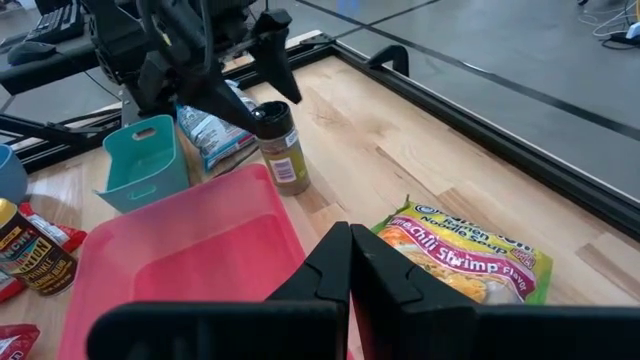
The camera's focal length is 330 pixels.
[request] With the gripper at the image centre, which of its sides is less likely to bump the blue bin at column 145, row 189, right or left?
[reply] Right.
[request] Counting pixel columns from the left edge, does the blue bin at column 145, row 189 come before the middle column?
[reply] Yes.
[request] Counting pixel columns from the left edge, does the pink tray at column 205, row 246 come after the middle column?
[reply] No.
